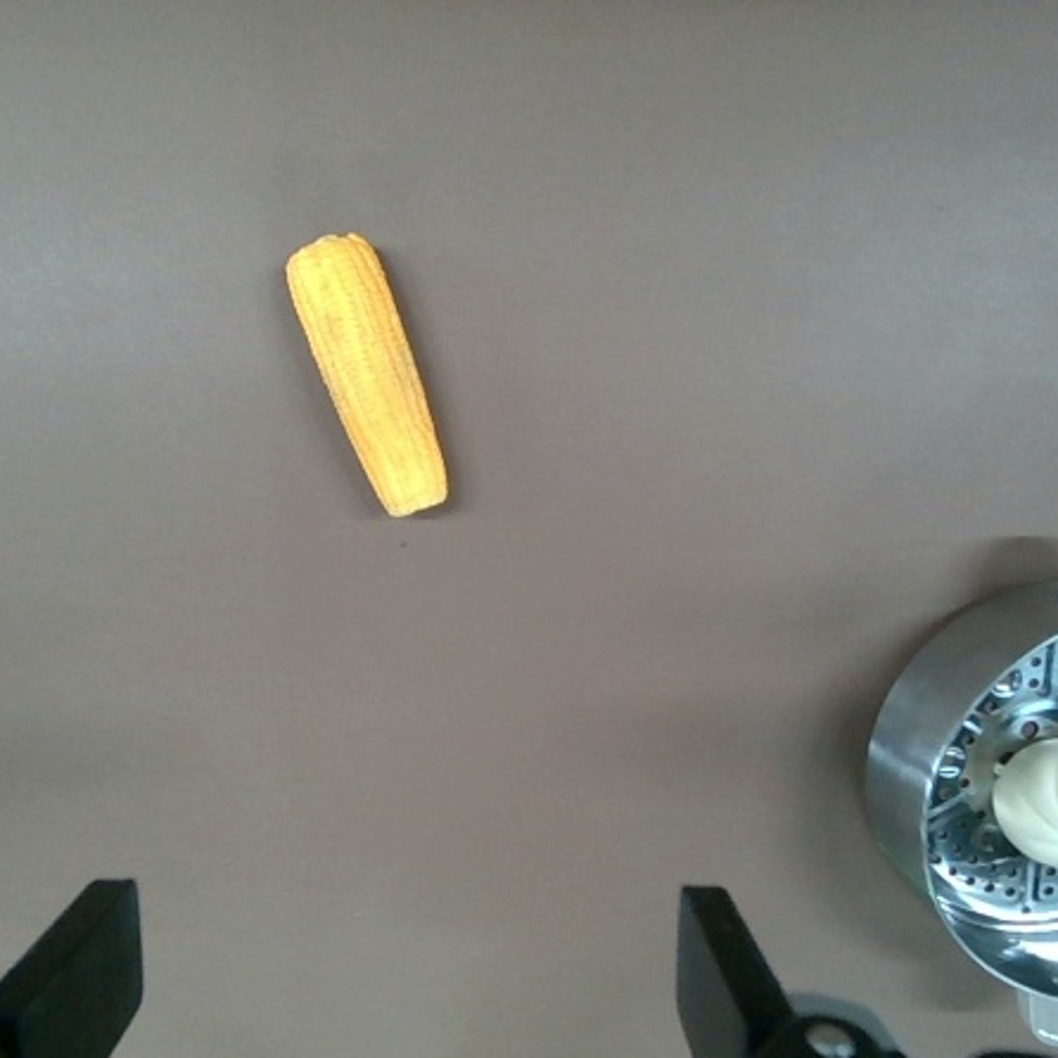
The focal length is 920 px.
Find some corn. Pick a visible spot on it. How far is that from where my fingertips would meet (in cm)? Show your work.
Where the fingertips would meet: at (417, 907), depth ≈ 16.4 cm
Corn: at (338, 283), depth ≈ 47.8 cm
Forward = object depth − fingertip depth = 47.8 − 16.4 = 31.4 cm
Right of the fingertips ≈ -6.2 cm
Down from the fingertips ≈ -21.1 cm
Distance = √(forward² + right² + down²) = √(31.4² + (-6.2)² + (-21.1)²) = 38.3 cm
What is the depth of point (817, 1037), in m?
0.104
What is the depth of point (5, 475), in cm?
54.0
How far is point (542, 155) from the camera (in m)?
0.507
